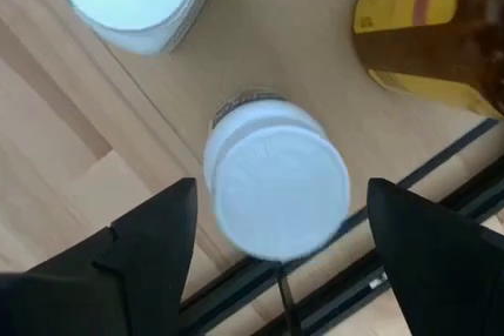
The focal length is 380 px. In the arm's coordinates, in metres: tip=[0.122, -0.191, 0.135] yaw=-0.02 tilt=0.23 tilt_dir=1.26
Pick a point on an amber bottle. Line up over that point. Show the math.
Amber bottle: pixel (489, 25)
Going straight down, the gripper lands at: (286, 191)
Error right in the picture ~ 0.054 m
Error up in the picture ~ 0.047 m
Picture right, in the arm's axes = (cos(yaw), sin(yaw)) = (cos(-0.02), sin(-0.02)) = (1.000, -0.020)
Picture up, in the arm's axes = (-sin(yaw), cos(yaw)) = (0.020, 1.000)
Move = error right * picture right + error up * picture up = 0.054 * (1.000, -0.020) + 0.047 * (0.020, 1.000) = (0.055, 0.046) m
Target = tip + move = (0.122, -0.191) + (0.055, 0.046) = (0.177, -0.145) m
Distance to move = sqrt(0.055**2 + 0.046**2) = 0.072 m
Lined up before moving (within 0.02 m)? 0.072 >= 0.02, so no
